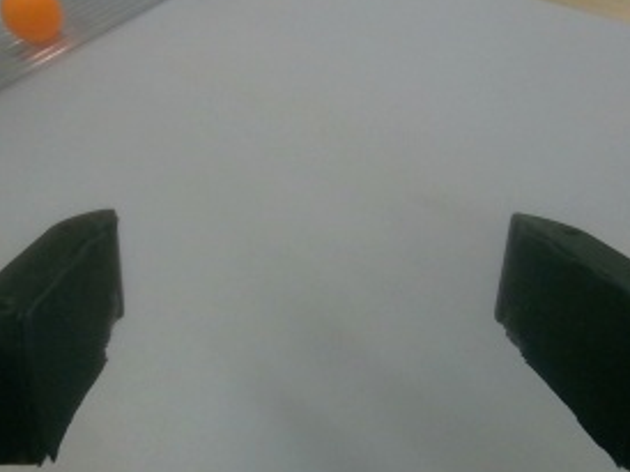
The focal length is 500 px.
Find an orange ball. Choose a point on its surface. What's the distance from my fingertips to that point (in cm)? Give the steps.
Where the fingertips would meet: pixel (303, 231), depth: about 11.2 cm
Orange ball: pixel (33, 14), depth: about 34.6 cm
Ahead = object depth - fingertip depth = 34.6 - 11.2 = 23.4 cm
Right of the fingertips: about -16.9 cm
Down from the fingertips: about -13.7 cm
Distance = sqrt(ahead^2 + right^2 + down^2) = sqrt(23.4^2 + (-16.9)^2 + (-13.7)^2) = 32.0 cm
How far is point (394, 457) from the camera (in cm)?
16.7
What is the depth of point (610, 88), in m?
0.269
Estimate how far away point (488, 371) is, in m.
0.181
